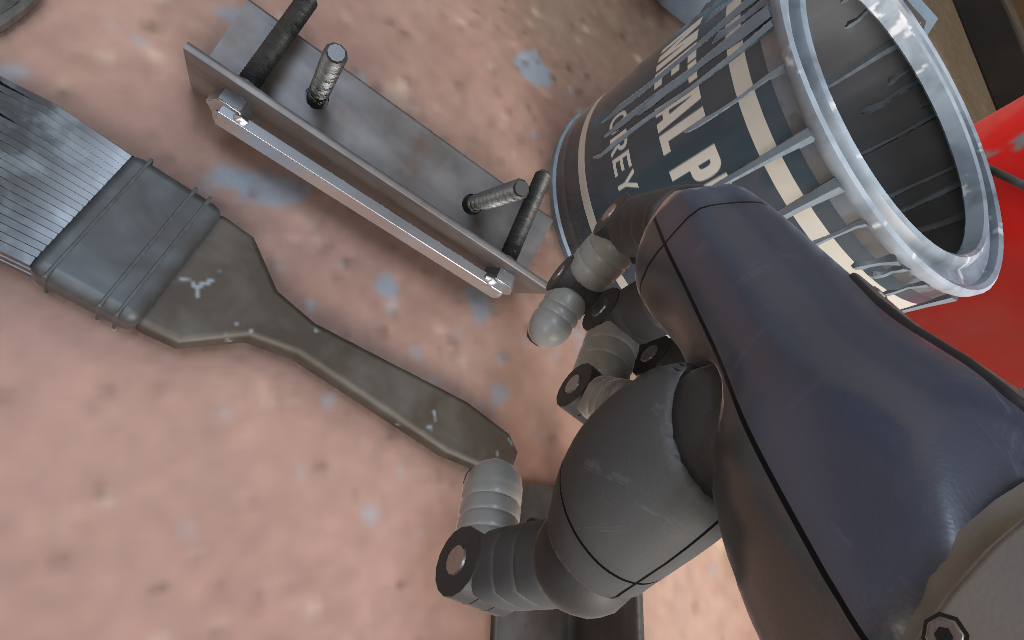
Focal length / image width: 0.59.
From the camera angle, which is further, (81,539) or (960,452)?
(81,539)

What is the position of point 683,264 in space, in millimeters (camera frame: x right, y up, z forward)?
(32, 10, 116)

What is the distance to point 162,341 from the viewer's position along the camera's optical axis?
7.52 inches

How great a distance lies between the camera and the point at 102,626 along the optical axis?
0.168m

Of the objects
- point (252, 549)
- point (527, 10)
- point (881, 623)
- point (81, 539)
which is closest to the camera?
point (881, 623)

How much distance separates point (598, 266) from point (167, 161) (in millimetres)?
153

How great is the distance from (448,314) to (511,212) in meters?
0.056

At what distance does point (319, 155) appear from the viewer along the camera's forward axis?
8.93 inches

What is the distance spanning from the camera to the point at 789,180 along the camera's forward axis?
21.9cm

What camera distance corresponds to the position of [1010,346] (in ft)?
0.992

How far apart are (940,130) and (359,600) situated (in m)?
0.348

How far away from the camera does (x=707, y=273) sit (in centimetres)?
10.9

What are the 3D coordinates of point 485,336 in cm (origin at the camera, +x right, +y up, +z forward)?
(-1.2, -0.7, 26.8)

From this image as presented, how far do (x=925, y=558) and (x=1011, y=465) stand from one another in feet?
0.050

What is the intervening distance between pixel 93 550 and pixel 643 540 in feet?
0.515

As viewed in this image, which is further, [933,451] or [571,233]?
[571,233]

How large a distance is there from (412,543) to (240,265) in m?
0.114

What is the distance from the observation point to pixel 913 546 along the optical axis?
0.210 feet

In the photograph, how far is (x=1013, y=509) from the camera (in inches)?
2.42

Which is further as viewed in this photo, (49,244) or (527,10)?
(527,10)

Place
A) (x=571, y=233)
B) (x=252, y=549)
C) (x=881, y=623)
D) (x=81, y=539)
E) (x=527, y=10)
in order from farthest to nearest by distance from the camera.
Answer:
1. (x=527, y=10)
2. (x=571, y=233)
3. (x=252, y=549)
4. (x=81, y=539)
5. (x=881, y=623)

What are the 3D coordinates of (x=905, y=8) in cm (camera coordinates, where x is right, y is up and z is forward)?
(19.1, 15.1, 29.9)

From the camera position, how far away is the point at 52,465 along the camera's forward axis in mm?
172
